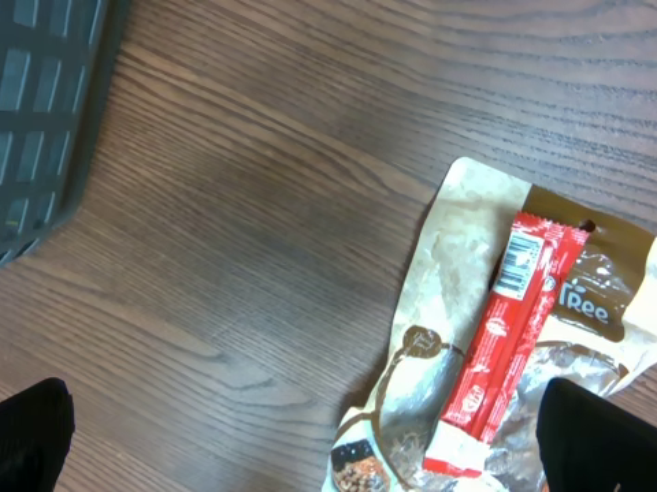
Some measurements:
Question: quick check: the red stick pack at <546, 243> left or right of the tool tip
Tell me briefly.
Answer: The lateral correction needed for the red stick pack at <546, 243> is to the right.

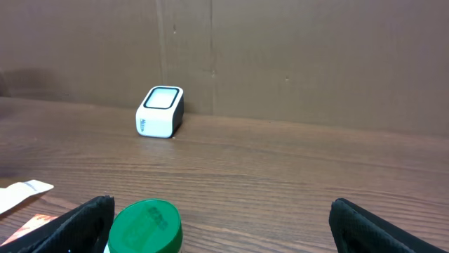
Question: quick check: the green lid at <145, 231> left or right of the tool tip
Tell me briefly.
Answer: The lateral correction needed for the green lid at <145, 231> is to the left.

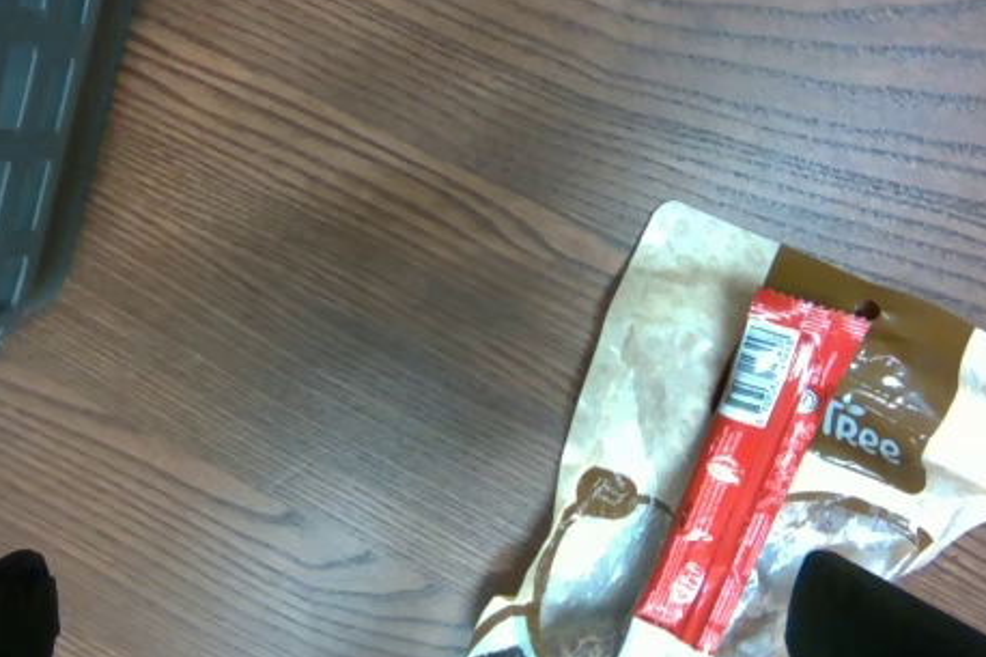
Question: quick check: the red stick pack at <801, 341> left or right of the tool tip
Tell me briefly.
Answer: The lateral correction needed for the red stick pack at <801, 341> is to the right.

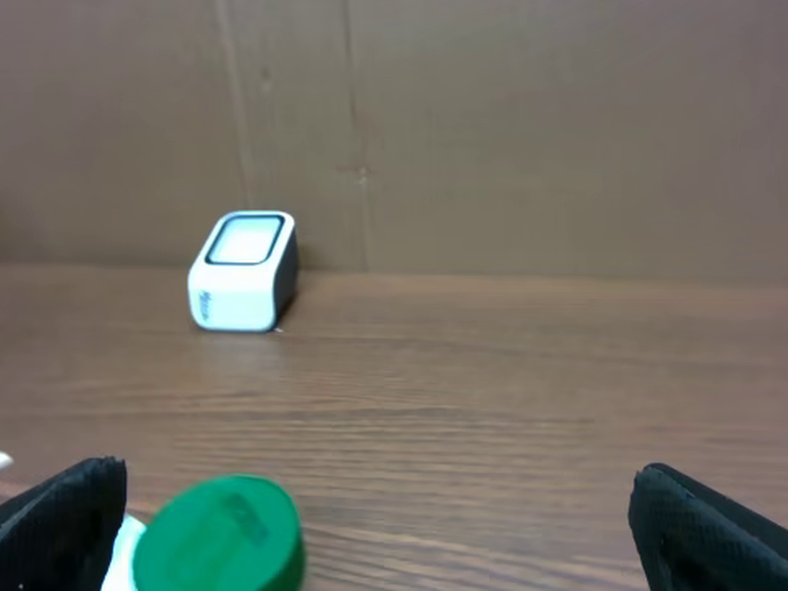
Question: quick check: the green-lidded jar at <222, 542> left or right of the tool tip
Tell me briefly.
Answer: The lateral correction needed for the green-lidded jar at <222, 542> is to the left.

